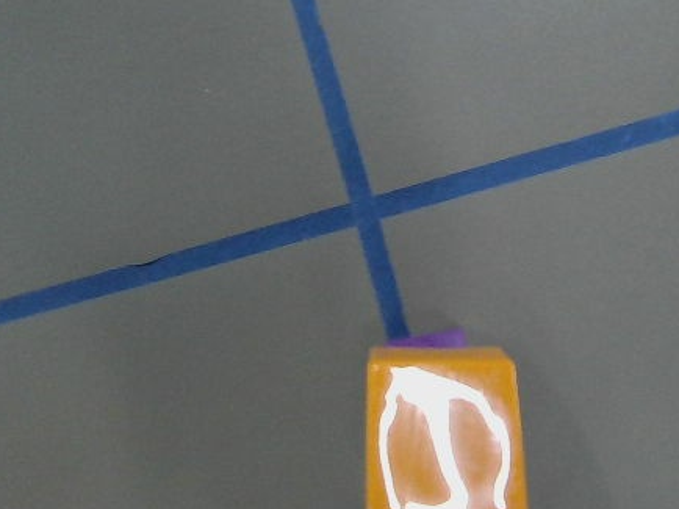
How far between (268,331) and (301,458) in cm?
5.3

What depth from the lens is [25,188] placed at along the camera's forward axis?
12.73 inches

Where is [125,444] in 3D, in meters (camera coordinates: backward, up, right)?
(-0.310, -0.079, -0.089)

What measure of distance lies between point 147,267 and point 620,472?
0.208 metres

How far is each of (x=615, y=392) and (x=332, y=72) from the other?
6.75 inches

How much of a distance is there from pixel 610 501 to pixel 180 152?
22.3 cm

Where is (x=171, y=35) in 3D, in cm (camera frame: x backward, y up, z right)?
(-31.5, 9.4, -7.2)

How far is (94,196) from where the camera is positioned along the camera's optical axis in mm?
317

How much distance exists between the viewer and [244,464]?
300 millimetres

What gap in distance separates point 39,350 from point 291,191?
5.03 inches

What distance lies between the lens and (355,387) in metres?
0.293

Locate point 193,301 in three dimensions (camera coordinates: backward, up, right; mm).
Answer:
(-307, -20, -61)

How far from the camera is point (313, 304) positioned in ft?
0.978

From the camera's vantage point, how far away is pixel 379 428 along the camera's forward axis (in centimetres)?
15.5

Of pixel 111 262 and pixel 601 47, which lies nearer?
pixel 601 47

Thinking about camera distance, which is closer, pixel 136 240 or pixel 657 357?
pixel 657 357

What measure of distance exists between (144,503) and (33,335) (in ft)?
0.281

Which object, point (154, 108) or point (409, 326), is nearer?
point (409, 326)

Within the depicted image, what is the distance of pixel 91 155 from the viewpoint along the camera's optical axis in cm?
31.9

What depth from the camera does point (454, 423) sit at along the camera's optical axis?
0.152 meters

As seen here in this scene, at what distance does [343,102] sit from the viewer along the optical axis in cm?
30.0
